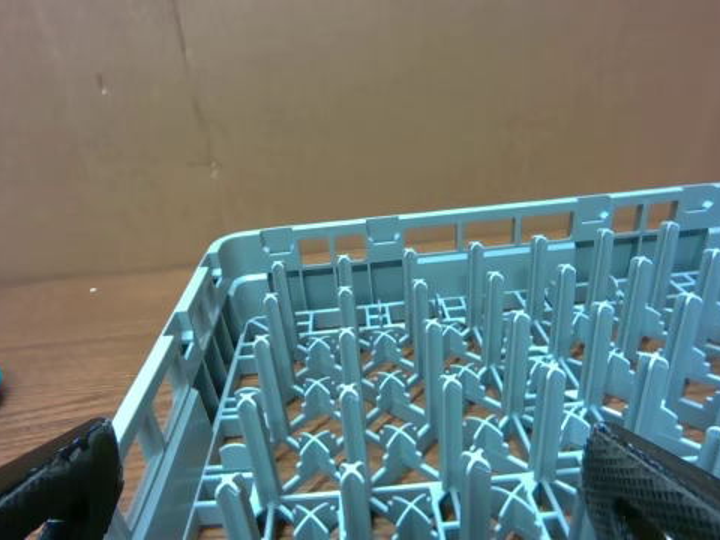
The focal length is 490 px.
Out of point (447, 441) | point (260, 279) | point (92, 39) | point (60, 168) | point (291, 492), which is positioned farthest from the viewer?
point (60, 168)

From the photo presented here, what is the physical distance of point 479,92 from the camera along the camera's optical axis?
1.833 feet

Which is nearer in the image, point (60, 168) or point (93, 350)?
point (93, 350)

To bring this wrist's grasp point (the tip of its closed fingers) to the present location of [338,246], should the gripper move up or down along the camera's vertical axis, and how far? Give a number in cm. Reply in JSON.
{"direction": "up", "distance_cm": 5.7}

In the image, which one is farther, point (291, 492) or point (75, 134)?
point (75, 134)

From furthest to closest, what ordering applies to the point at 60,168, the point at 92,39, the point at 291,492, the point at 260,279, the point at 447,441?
the point at 60,168, the point at 92,39, the point at 260,279, the point at 291,492, the point at 447,441

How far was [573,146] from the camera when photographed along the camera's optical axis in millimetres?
593

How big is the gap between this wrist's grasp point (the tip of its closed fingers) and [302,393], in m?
0.298

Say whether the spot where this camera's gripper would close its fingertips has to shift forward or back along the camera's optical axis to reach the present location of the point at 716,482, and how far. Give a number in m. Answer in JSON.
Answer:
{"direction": "back", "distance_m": 0.026}

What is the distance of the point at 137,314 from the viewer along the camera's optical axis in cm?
53.2

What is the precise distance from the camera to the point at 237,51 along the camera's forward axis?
525 mm

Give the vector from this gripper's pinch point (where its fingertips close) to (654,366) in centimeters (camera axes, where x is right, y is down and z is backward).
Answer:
(16.7, 2.0, -17.9)

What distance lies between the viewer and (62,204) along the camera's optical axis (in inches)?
23.29

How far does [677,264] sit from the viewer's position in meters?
0.452

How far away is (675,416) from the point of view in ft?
1.087

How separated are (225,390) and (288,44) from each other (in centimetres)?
37.1

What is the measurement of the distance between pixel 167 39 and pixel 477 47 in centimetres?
33.8

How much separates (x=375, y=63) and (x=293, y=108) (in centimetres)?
10.5

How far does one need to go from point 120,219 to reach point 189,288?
32.1 centimetres

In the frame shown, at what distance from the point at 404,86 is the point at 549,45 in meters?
0.166

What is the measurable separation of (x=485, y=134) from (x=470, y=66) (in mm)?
79

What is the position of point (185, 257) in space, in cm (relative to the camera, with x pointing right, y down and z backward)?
(-22.9, -1.7, -63.1)

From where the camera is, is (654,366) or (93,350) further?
(93,350)

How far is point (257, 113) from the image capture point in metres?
0.555

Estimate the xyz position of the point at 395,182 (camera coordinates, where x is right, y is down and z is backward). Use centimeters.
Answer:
(4.3, -10.8, -60.1)

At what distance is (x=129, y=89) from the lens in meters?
0.535

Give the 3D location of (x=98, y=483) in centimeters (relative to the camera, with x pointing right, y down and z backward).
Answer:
(-4.7, 3.9, -8.7)
